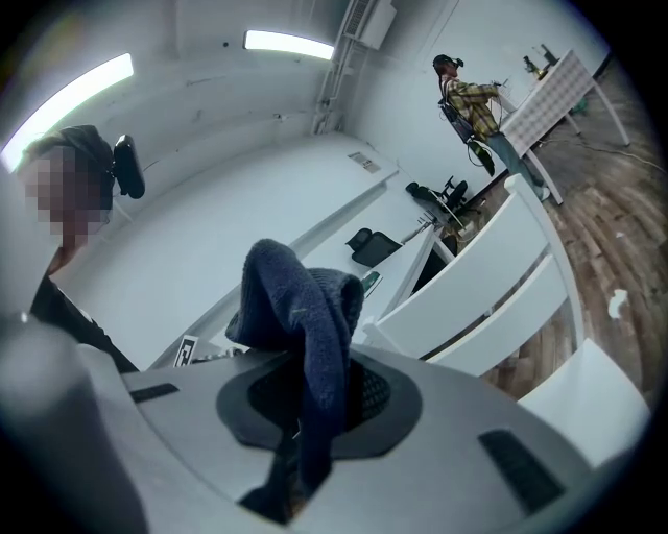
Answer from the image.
Now find how far the spot at pixel (x=421, y=186) is from the spot at pixel (x=343, y=181). In meters, please.
Approximately 1.6 meters.
Find the distance between the spot at pixel (x=421, y=186) and the camera. In meters, please.
Approximately 2.4 meters.
Is the camera more than 2 meters away from the spot at pixel (x=356, y=125)? True or false?
True.
The spot at pixel (x=356, y=125) and the spot at pixel (x=325, y=243): distance? In meters, please.
Approximately 2.6 meters.
What depth would a depth sensor at the camera report for the spot at pixel (x=325, y=243)? In meters, please.
Approximately 1.7 meters.
From this vantage point, how far off is the spot at pixel (x=343, y=181)? In meters, please.
Approximately 1.9 meters.
does the spot at pixel (x=408, y=197) exceed 1 meter in distance from the camera
True or false?
True.
